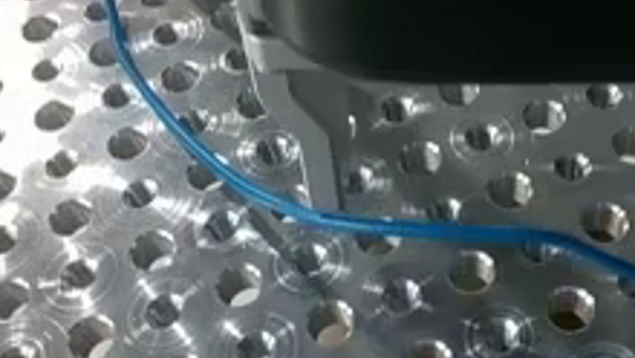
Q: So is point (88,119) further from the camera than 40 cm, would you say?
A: no
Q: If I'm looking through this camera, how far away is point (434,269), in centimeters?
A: Estimated at 17 cm.
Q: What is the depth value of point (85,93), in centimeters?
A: 21 cm or so.
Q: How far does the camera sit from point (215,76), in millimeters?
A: 205 mm, roughly.
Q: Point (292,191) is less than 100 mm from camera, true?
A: no
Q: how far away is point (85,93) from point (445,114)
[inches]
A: They're about 3 in apart.
